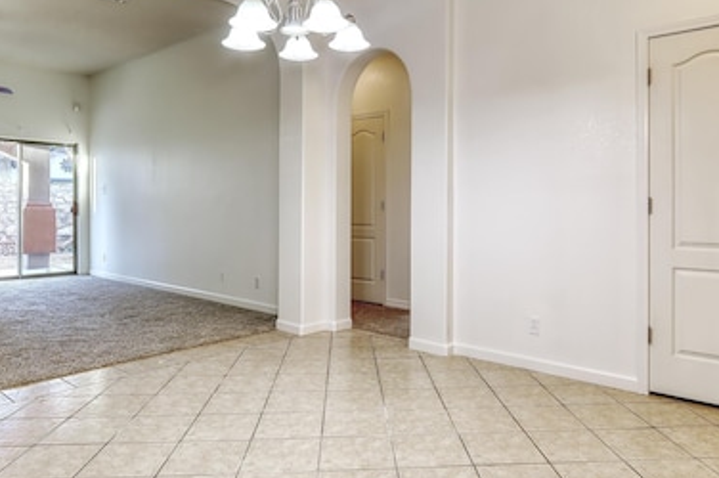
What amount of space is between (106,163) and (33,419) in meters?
6.55

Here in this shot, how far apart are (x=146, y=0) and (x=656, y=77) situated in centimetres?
487

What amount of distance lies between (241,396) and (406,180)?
3.51 m

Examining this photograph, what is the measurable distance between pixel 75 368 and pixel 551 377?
3342 mm

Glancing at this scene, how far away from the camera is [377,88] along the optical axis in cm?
650

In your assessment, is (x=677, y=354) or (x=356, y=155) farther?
(x=356, y=155)

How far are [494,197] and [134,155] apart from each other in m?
6.17

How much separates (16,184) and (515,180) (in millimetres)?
8077

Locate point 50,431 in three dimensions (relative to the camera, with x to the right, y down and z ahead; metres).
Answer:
(-1.59, 0.99, 3.02)

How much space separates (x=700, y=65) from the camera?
3.03 m

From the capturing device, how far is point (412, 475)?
2.45 m

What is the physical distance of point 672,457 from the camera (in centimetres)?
254

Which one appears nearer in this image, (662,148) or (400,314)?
(662,148)

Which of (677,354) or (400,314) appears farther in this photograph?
(400,314)

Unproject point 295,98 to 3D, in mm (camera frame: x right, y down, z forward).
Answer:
(-568, -1280, 4946)

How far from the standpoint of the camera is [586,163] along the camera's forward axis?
11.5 feet

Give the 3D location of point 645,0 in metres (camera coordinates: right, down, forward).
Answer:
(1.75, -1.46, 3.21)

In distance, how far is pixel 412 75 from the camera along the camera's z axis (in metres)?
4.33

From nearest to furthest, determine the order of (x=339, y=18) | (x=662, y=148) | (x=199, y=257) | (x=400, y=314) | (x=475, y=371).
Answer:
(x=339, y=18), (x=662, y=148), (x=475, y=371), (x=400, y=314), (x=199, y=257)

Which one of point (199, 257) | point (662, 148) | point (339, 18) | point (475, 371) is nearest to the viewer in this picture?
point (339, 18)

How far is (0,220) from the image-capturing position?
8.73 metres

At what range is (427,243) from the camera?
4343mm

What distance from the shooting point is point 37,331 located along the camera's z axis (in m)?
5.28
